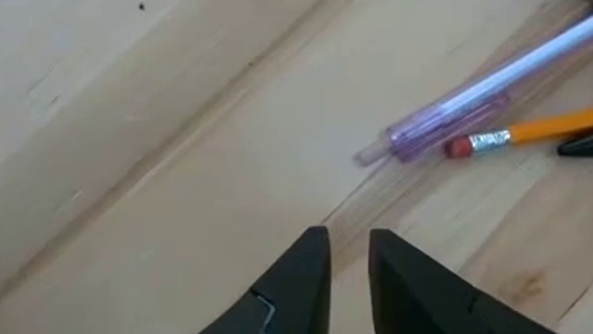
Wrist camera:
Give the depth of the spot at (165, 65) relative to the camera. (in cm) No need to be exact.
18
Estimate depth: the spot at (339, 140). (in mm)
191
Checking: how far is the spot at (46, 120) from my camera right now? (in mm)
182
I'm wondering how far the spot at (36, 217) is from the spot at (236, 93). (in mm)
86
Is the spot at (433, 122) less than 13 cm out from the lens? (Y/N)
N.
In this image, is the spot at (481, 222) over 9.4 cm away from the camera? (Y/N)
Y.
